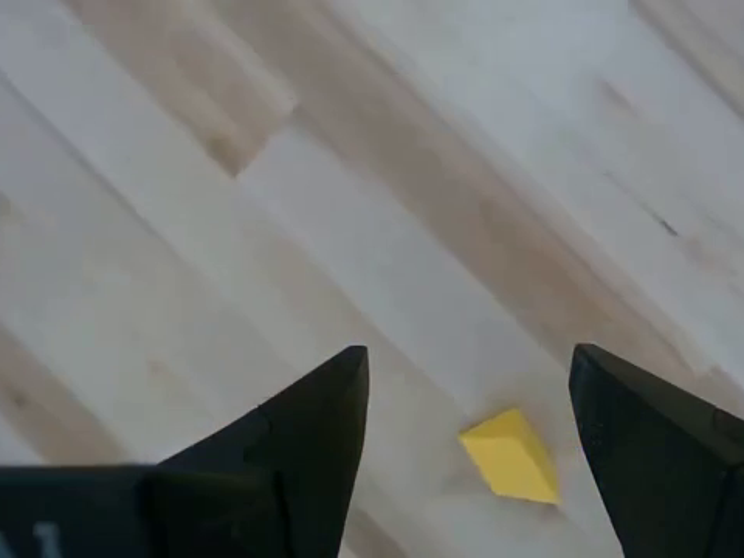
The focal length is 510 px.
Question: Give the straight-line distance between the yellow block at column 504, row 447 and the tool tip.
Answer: Approximately 4.1in.

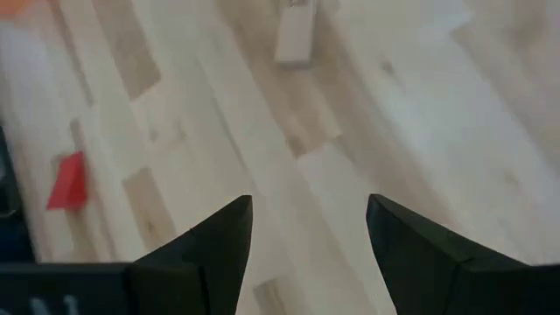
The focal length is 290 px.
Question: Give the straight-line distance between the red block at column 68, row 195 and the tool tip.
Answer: Approximately 11.9in.

